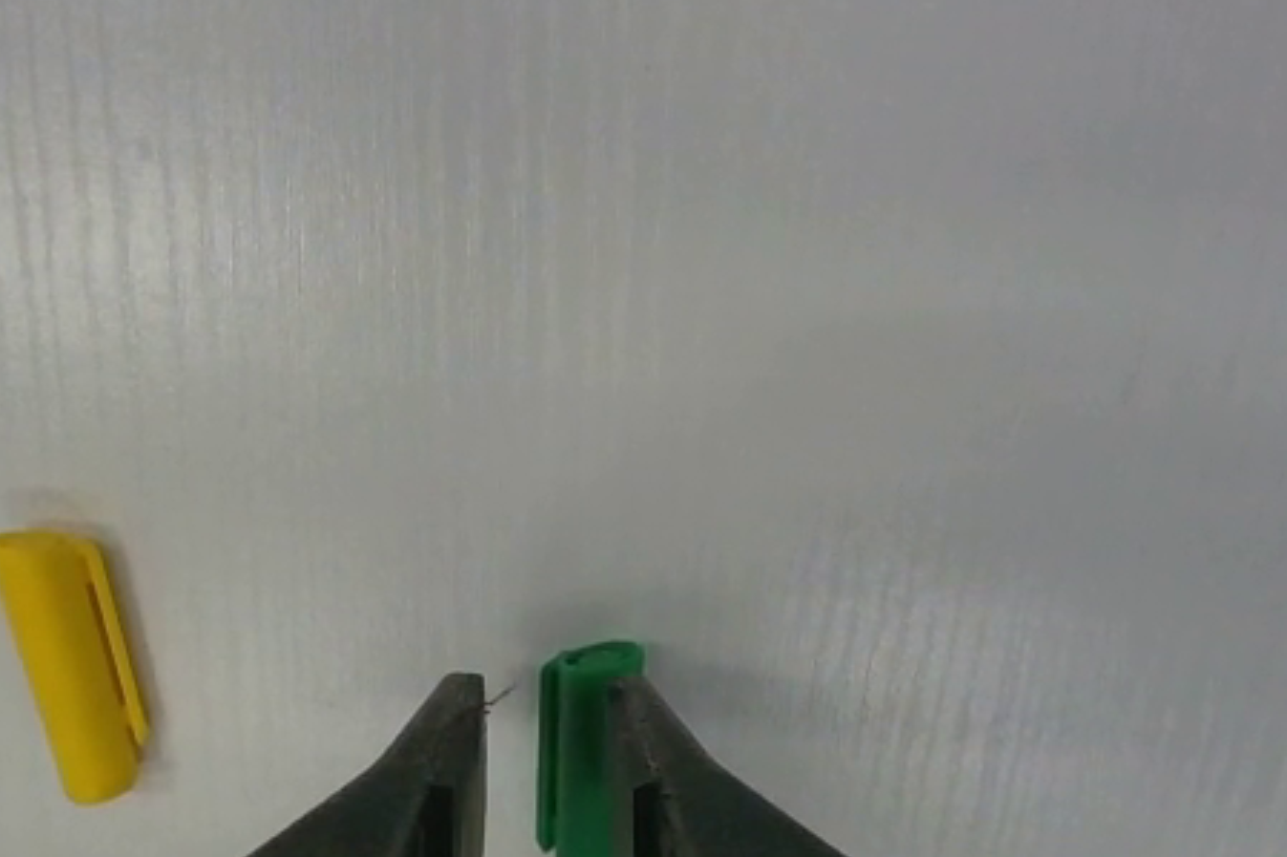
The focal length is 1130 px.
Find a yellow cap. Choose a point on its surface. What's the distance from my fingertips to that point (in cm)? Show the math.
Where the fingertips would meet: pixel (543, 696), depth ≈ 15.0 cm
Yellow cap: pixel (53, 574), depth ≈ 15.6 cm
Forward = object depth - fingertip depth = 15.6 - 15.0 = 0.6 cm
Right of the fingertips ≈ -6.8 cm
Down from the fingertips ≈ -1.6 cm
Total distance = √(forward² + right² + down²) = √(0.6² + (-6.8)² + (-1.6)²) = 7.0 cm
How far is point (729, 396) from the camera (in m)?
0.15
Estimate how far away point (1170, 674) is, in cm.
15.9
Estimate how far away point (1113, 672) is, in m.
0.16
